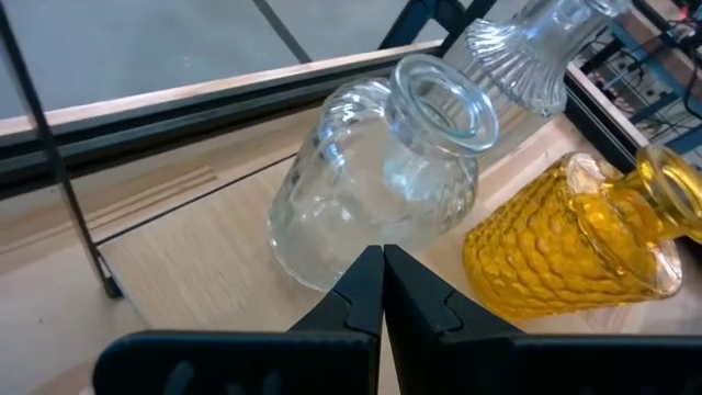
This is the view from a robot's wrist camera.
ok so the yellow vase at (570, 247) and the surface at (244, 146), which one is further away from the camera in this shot surface at (244, 146)
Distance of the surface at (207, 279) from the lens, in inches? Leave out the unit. 5.6
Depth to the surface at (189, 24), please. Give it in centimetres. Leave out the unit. 145.5
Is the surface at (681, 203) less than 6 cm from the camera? no
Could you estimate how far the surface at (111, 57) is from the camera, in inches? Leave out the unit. 47.9
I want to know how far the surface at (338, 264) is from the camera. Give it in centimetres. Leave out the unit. 14.0
